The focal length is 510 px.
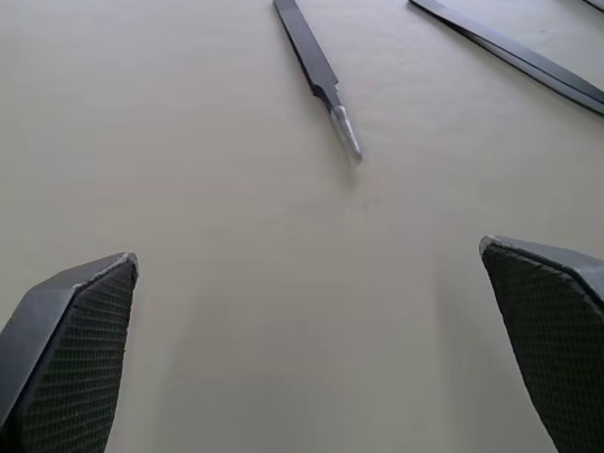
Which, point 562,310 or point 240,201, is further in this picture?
point 240,201

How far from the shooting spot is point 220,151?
15.4cm

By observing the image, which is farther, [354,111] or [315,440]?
[354,111]

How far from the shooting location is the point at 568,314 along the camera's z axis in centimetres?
7.5

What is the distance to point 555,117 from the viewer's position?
0.165 metres

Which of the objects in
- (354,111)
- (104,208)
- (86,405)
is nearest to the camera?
(86,405)

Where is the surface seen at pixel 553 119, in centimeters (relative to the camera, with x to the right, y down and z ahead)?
(7.8, -3.4, 16.5)

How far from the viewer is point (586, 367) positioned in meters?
0.071

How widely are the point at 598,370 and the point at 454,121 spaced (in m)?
0.108

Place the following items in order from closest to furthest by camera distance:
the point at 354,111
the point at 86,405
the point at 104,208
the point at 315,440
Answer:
1. the point at 86,405
2. the point at 315,440
3. the point at 104,208
4. the point at 354,111

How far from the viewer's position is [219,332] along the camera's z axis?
105 mm

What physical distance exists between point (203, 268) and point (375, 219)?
4.7 cm

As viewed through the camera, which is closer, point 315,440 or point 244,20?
point 315,440

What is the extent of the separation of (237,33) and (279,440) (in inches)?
6.26

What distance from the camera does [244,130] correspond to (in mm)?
161

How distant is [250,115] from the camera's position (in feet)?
0.546

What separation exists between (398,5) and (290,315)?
15.6 cm

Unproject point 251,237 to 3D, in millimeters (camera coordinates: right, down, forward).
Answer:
(-13, 3, 131)

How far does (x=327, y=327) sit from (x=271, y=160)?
6.0 cm

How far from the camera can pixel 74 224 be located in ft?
0.378

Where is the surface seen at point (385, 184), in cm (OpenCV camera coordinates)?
(2.3, -1.2, 14.5)

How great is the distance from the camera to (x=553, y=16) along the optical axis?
7.94 inches

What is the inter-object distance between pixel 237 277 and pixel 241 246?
0.44 inches
